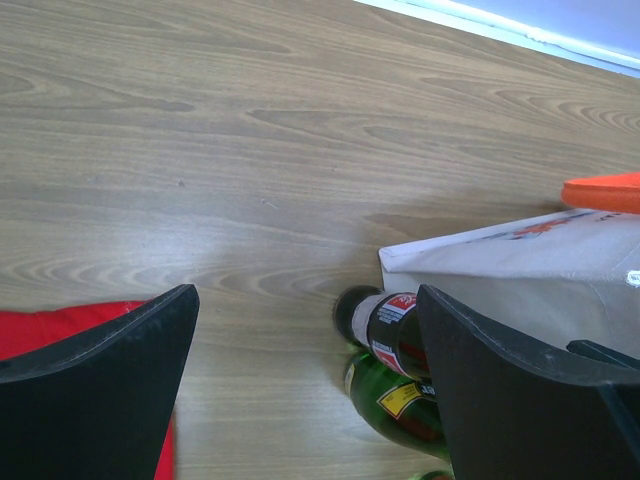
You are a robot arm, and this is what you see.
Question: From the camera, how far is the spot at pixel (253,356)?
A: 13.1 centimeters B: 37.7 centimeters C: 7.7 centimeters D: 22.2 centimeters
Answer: B

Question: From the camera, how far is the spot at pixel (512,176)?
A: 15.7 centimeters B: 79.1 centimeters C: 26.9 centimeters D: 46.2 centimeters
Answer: D

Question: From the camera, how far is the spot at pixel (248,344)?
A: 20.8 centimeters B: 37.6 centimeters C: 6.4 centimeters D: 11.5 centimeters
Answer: B

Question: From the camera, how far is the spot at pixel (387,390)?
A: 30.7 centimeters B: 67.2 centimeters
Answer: A

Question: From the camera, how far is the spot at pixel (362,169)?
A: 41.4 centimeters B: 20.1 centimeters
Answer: A

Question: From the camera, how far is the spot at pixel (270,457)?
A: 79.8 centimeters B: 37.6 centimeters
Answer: B

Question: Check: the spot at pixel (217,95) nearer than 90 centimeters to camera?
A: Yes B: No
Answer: A

